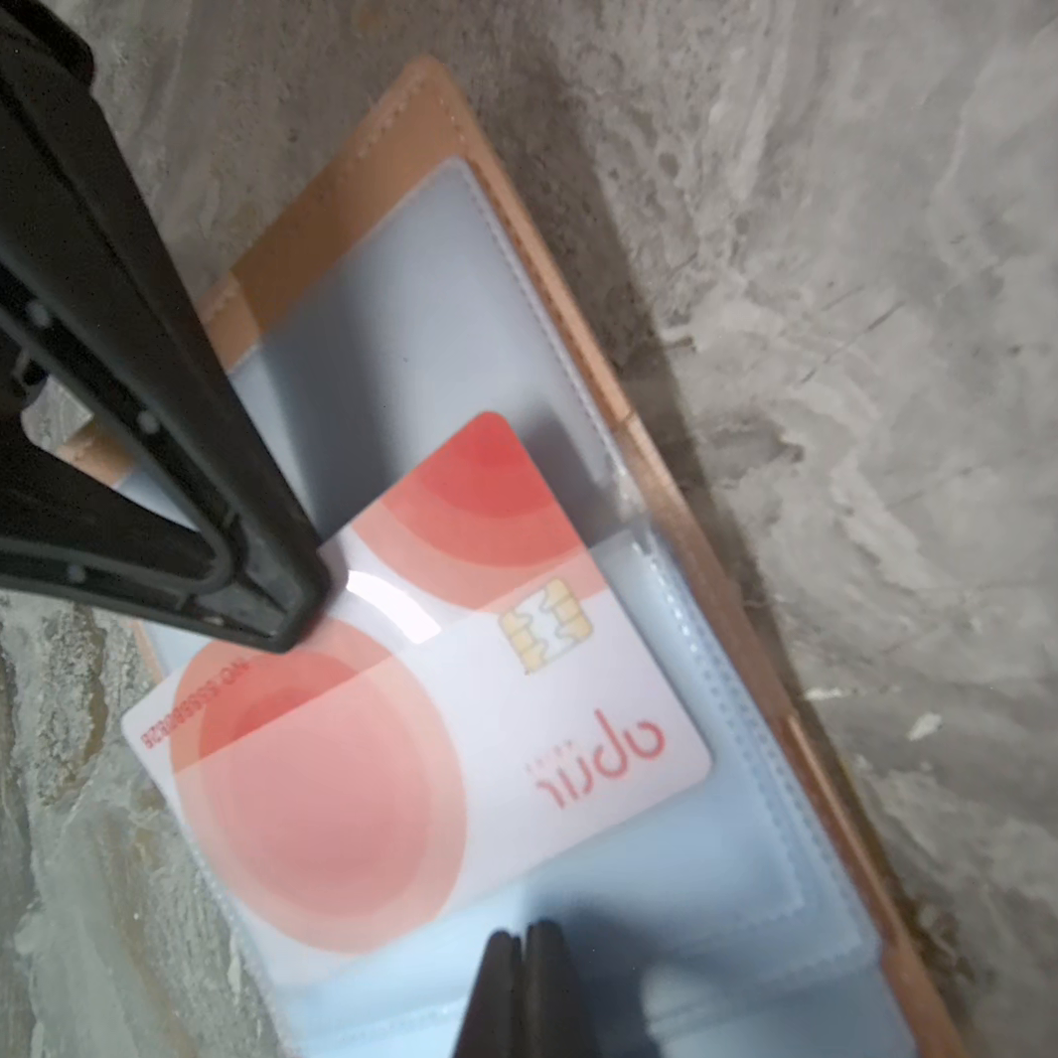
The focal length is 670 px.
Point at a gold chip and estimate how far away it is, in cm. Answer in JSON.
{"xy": [545, 624], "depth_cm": 8.9}
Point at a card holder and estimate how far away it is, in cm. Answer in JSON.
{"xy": [440, 289], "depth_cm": 9.8}
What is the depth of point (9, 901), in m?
0.170
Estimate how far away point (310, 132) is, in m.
0.138
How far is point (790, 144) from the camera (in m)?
0.094
